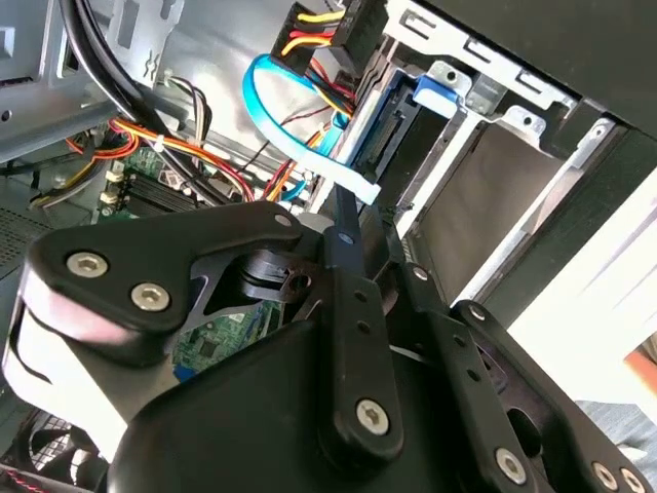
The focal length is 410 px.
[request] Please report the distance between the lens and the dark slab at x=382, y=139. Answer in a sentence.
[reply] Measured from the camera, the dark slab at x=382, y=139 is 17.2 cm away.
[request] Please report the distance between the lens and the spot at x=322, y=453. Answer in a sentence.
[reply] Measured from the camera, the spot at x=322, y=453 is 6.2 cm away.
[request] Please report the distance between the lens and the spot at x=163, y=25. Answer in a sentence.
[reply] Measured from the camera, the spot at x=163, y=25 is 23.7 cm away.
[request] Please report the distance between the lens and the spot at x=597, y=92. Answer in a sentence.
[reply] Measured from the camera, the spot at x=597, y=92 is 13.9 cm away.
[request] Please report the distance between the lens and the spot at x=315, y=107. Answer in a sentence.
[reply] Measured from the camera, the spot at x=315, y=107 is 31.3 cm away.
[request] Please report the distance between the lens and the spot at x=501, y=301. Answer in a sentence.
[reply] Measured from the camera, the spot at x=501, y=301 is 18.1 cm away.
